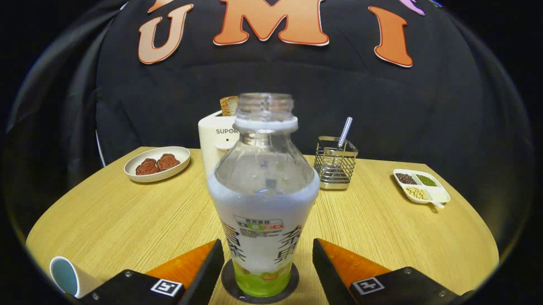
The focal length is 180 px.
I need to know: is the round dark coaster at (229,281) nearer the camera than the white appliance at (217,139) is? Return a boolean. true
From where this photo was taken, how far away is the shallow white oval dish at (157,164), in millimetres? 431 mm
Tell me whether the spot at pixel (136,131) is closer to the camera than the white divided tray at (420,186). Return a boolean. false
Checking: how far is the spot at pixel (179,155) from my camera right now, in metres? 0.508 m
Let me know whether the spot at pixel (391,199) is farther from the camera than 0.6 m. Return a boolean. false
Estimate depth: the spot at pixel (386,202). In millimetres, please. 311 mm
